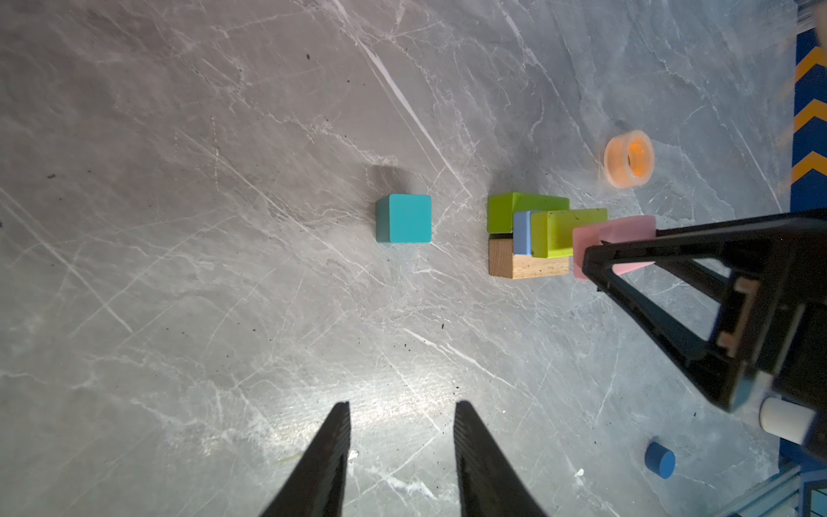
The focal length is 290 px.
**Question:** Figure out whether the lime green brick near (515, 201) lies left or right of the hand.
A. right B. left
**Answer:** A

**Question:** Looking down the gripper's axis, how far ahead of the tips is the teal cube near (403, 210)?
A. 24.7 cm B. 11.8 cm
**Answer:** B

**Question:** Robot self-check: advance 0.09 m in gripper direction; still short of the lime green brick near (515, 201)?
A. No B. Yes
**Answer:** B

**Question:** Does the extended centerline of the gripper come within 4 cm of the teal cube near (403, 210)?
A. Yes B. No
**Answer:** A

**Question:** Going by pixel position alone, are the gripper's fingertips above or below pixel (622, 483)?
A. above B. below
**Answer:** A

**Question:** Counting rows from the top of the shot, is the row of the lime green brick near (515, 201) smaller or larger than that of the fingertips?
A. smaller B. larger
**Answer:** A

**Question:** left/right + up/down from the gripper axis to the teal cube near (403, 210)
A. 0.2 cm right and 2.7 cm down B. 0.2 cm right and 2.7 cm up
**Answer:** B

